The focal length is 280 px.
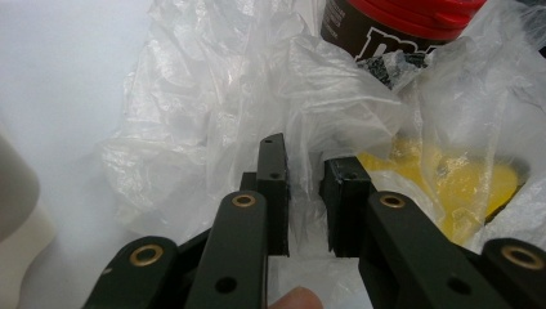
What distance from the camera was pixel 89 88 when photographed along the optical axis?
148mm

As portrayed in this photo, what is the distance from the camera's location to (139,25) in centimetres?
18.4

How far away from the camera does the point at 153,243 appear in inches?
2.43

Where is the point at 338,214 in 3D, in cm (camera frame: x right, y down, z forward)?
(1.9, 1.8, 8.1)

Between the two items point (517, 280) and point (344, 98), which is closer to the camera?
point (517, 280)

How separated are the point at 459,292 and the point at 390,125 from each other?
54 millimetres

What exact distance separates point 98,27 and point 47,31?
2.7 cm

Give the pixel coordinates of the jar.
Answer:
(398,19)

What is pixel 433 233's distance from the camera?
61 millimetres

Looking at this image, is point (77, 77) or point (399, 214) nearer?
point (399, 214)

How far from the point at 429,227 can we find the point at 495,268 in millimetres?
13

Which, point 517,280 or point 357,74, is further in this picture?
point 357,74

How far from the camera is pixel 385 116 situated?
0.290 ft

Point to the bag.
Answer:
[213,97]

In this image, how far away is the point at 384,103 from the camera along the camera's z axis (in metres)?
0.087

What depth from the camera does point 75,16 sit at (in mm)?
177

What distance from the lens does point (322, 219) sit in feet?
0.313

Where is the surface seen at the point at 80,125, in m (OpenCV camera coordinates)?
(-0.094, -0.014, 0.136)

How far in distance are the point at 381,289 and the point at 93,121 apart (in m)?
0.144
